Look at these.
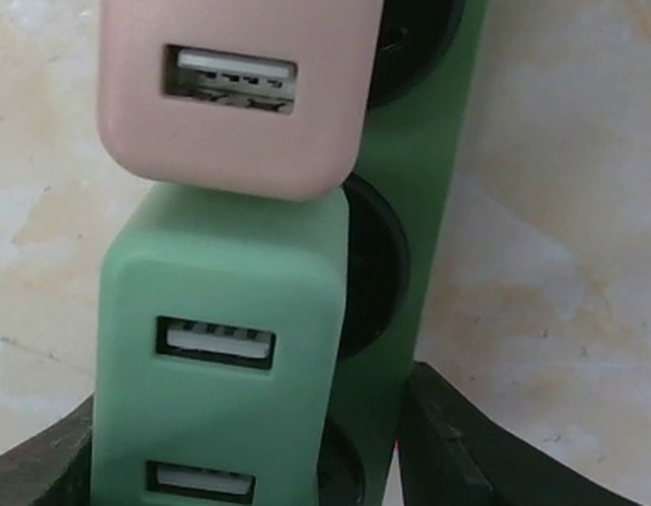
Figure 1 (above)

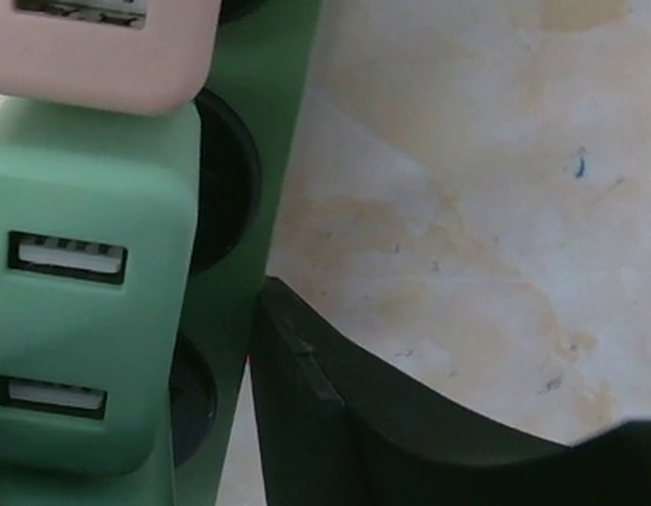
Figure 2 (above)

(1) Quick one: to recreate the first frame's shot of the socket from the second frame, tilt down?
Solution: no
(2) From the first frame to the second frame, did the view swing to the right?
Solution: yes
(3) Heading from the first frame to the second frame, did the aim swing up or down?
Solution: down
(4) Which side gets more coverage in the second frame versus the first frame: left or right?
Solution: right
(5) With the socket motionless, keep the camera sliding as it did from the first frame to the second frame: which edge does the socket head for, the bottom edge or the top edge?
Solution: the top edge
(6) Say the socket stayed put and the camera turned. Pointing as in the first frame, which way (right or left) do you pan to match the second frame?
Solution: right
